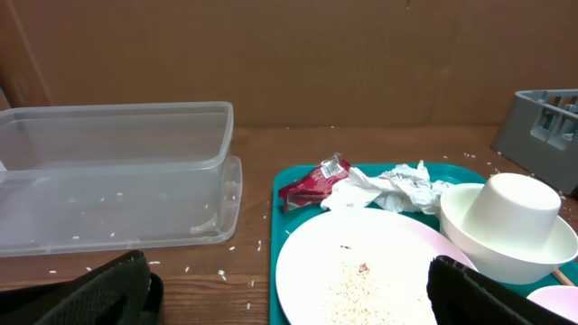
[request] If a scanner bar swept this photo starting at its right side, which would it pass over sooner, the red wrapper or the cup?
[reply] the cup
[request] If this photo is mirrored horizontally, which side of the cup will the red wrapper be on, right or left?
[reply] right
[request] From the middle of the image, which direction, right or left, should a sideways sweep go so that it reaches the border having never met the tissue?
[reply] left
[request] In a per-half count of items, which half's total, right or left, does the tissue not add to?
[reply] left
